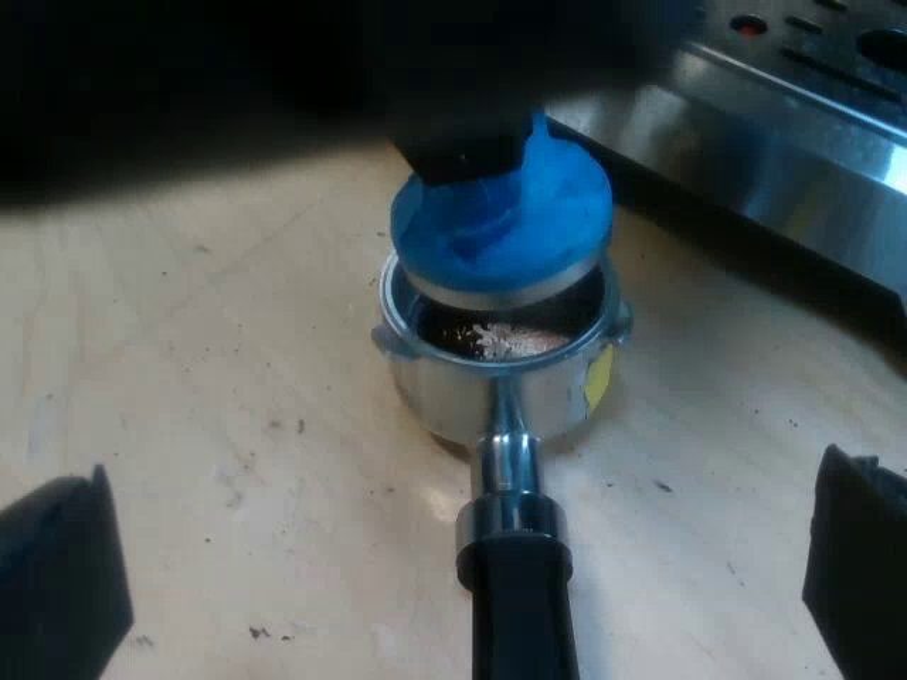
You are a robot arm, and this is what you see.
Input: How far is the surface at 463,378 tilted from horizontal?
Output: 87°.
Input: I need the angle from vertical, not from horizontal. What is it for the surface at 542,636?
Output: 87°.
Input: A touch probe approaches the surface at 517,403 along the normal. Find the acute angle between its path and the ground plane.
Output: 10°.
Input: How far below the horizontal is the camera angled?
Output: 51°.
